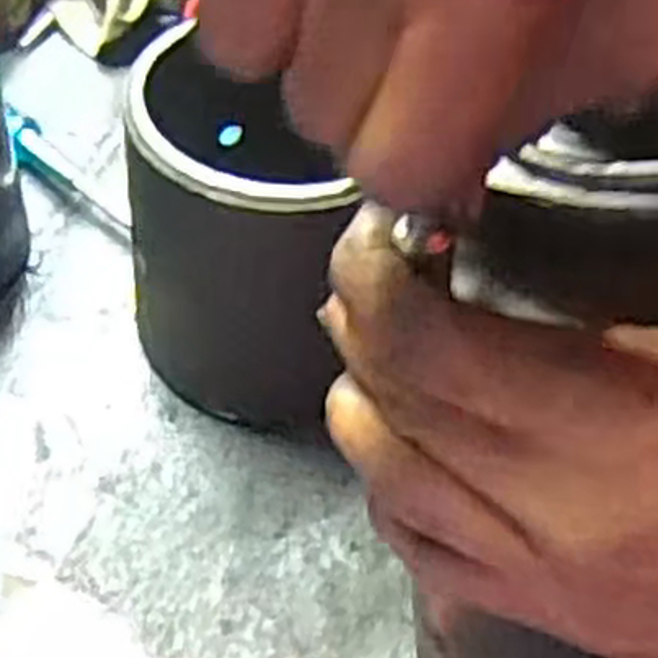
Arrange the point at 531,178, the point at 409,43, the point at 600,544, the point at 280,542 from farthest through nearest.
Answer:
the point at 280,542, the point at 531,178, the point at 600,544, the point at 409,43

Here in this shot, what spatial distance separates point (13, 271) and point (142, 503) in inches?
4.86

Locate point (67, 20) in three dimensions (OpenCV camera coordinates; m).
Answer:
(-0.143, -0.169, 0.615)

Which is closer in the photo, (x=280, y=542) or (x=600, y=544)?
(x=600, y=544)

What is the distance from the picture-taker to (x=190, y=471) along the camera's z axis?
0.442m

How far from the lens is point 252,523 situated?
1.411 feet

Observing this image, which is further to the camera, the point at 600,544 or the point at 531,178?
the point at 531,178

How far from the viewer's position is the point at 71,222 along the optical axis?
52.7cm

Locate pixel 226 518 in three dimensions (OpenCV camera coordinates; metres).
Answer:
(-0.038, 0.070, 0.430)

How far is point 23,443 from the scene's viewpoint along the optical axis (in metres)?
0.442

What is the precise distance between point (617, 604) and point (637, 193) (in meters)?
0.088

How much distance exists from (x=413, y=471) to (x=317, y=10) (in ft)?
0.354

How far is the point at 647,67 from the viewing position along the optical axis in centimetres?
21.2

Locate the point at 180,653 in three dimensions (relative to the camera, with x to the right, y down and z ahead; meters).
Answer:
(-0.050, 0.110, 0.397)

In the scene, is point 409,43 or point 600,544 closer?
point 409,43

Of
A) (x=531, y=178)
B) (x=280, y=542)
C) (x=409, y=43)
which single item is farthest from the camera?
(x=280, y=542)

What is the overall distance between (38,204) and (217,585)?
0.210 meters

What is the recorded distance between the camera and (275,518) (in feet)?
1.418

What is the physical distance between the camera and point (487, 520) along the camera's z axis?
0.799ft

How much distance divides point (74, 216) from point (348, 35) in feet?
1.189

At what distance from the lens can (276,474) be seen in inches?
17.53

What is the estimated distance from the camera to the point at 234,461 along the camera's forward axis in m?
0.445
